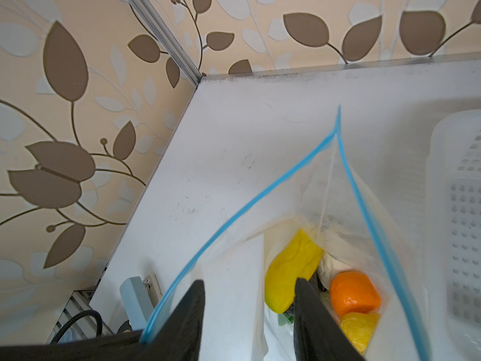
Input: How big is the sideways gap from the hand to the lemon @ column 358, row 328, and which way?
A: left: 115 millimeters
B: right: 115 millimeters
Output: B: right: 115 millimeters
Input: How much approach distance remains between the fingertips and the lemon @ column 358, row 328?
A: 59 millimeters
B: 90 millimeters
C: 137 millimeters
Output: A: 59 millimeters
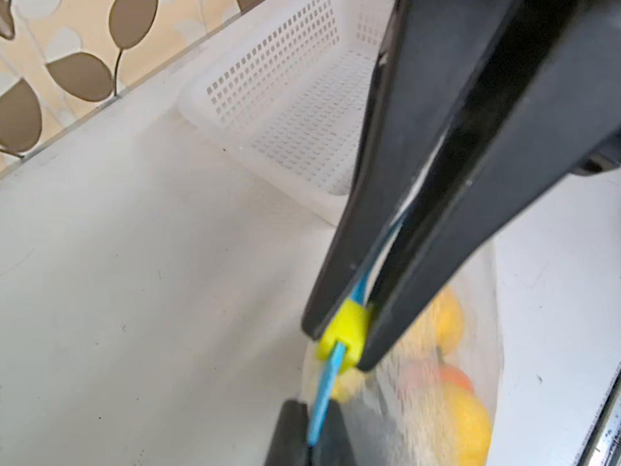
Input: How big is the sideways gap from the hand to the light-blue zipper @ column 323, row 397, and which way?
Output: right: 3 millimeters
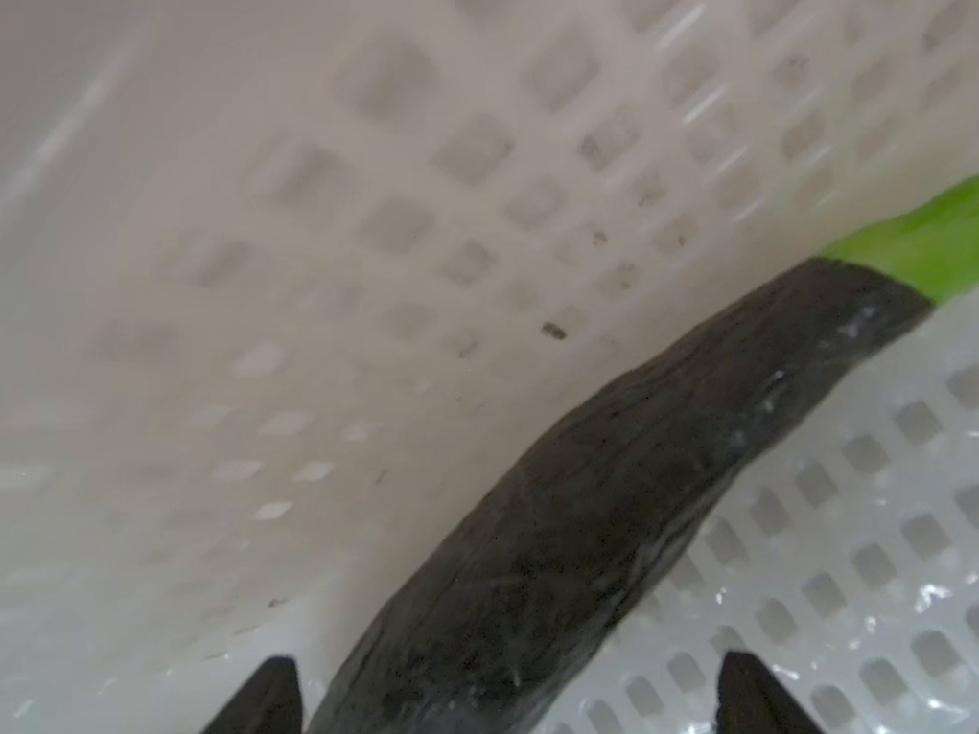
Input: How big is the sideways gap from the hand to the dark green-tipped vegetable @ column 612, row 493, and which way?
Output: right: 17 millimeters
